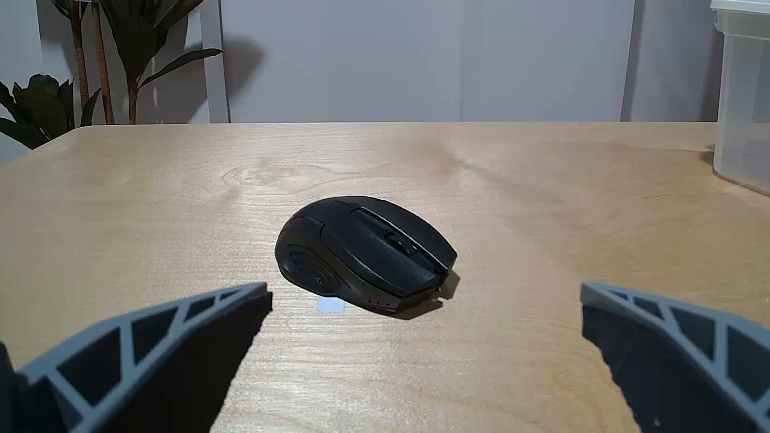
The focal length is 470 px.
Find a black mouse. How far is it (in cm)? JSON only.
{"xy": [359, 249], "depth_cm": 23.9}
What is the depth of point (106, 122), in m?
1.110
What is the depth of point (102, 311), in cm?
22.4
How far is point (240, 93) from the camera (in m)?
1.513
